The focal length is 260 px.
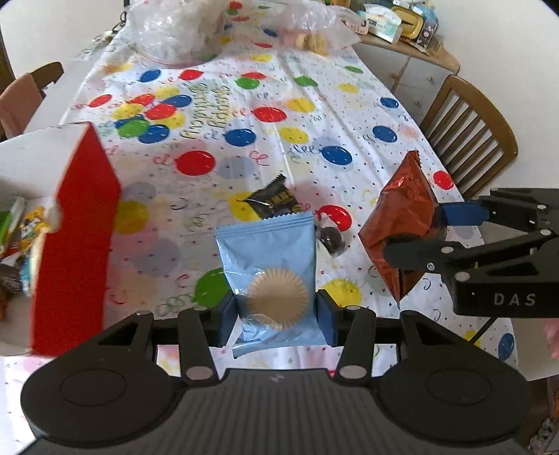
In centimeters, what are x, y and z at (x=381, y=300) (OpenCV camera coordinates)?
(10.7, 6.9, 24.7)

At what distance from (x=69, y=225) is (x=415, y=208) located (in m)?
0.260

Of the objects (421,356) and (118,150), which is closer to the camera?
(421,356)

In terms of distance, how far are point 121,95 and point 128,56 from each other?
7.56 inches

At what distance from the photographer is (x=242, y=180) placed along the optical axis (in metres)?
0.291

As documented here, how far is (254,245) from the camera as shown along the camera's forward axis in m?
0.136

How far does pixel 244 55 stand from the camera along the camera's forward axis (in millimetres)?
445

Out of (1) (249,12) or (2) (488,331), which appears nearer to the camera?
(2) (488,331)

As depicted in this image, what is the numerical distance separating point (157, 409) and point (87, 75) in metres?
0.649

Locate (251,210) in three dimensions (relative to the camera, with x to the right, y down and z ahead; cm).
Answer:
(-2.6, -2.4, 27.4)

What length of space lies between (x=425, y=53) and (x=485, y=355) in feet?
3.528

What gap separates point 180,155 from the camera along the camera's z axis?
0.297 m

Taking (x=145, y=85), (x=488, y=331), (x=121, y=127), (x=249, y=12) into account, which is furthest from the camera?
(x=249, y=12)

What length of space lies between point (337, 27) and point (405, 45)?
46.7 cm

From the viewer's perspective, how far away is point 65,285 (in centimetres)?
14.2

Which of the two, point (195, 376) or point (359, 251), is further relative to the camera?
point (359, 251)

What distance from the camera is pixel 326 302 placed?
0.394 feet

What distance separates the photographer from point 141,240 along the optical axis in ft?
0.786

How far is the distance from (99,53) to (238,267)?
72.5cm

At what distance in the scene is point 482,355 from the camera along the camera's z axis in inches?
2.14

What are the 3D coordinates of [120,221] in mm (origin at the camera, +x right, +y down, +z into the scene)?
(-168, -12, 245)

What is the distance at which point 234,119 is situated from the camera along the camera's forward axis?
342 mm

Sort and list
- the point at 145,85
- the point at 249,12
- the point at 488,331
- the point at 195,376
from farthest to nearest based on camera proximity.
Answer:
the point at 249,12 → the point at 145,85 → the point at 488,331 → the point at 195,376
